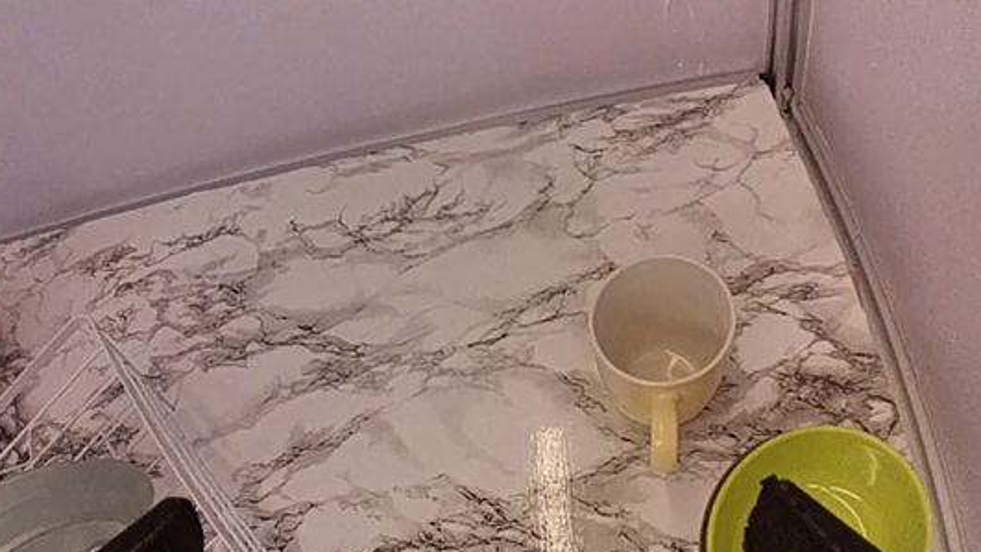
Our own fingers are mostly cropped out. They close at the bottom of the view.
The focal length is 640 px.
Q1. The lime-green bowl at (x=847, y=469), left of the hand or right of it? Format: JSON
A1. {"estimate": "right"}

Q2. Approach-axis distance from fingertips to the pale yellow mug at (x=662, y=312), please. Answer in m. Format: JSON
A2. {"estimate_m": 0.246}

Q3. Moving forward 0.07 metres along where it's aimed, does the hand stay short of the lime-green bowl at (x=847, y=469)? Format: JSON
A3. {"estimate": true}

